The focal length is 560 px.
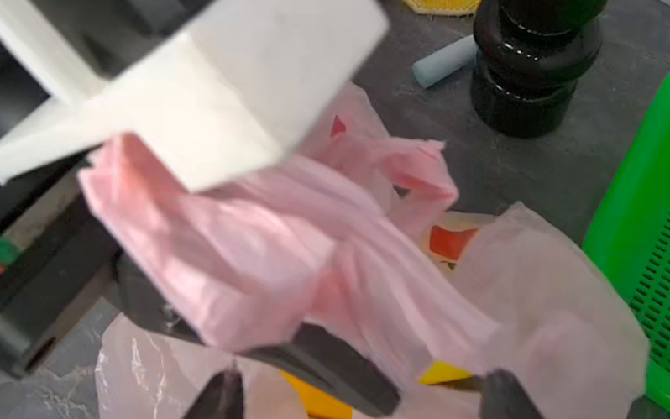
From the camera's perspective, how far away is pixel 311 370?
15.2 cm

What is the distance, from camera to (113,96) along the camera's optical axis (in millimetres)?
82

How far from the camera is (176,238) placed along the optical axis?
0.092 m

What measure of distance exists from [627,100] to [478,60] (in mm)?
159

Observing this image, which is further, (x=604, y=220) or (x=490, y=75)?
(x=490, y=75)

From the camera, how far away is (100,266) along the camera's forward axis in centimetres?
12.7

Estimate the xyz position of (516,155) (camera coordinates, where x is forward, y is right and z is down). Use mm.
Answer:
(497, 163, -47)

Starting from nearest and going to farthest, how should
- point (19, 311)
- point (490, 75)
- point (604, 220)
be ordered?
point (19, 311) < point (604, 220) < point (490, 75)

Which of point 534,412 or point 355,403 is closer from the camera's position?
point 534,412

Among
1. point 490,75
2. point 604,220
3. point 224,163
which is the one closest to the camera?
point 224,163

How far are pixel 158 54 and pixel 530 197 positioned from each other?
1.482 feet

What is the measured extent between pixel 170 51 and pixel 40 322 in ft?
0.246

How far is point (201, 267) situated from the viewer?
9.3 centimetres

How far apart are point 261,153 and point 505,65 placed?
40.4 cm

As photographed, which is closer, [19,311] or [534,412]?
[534,412]

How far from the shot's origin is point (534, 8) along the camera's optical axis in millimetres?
380

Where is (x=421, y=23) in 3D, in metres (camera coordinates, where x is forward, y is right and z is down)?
(0.571, 0.093, -0.184)

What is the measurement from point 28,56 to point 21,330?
57 mm

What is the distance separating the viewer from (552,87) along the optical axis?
458 mm

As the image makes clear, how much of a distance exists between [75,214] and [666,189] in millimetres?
478

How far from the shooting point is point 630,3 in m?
0.573

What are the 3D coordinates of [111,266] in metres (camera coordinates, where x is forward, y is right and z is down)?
(0.131, -0.049, 0.010)

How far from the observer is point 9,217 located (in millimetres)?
123
